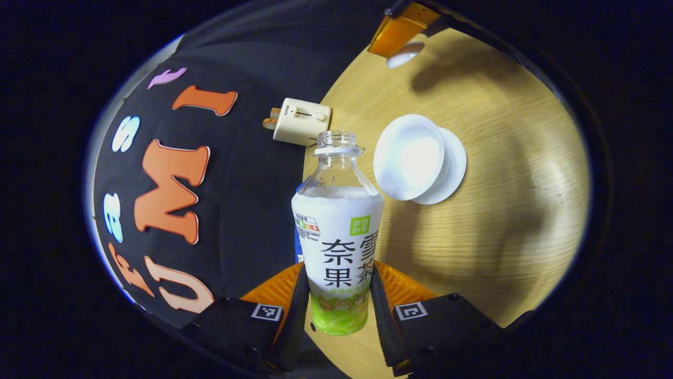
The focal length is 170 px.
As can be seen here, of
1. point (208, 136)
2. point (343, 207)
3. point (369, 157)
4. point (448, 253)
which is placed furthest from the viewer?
point (208, 136)

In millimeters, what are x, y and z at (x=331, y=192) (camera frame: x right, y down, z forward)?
(-3, 0, 90)

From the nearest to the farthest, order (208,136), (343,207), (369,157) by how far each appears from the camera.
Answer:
(343,207) < (369,157) < (208,136)

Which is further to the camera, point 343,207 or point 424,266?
point 424,266

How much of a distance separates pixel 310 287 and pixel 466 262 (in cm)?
14.4

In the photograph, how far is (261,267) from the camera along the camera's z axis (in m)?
0.507

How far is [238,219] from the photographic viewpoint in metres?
0.506

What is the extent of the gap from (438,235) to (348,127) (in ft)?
1.192

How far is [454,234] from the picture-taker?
0.439 ft

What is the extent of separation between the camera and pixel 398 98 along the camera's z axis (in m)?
0.242

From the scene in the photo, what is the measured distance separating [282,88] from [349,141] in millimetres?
801

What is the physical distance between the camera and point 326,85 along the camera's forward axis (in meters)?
0.675

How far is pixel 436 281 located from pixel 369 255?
11.1cm

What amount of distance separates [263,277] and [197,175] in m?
0.485

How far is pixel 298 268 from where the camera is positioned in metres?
0.124

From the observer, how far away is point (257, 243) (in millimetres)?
522

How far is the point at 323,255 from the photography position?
0.308 ft

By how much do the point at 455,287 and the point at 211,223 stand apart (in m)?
0.647

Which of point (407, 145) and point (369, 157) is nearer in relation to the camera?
point (407, 145)

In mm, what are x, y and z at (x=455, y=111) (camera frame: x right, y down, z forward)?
(138, -108, 139)

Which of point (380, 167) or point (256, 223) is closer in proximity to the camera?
point (380, 167)

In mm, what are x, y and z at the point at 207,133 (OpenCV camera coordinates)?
(-513, -263, 475)

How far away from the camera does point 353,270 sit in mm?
97
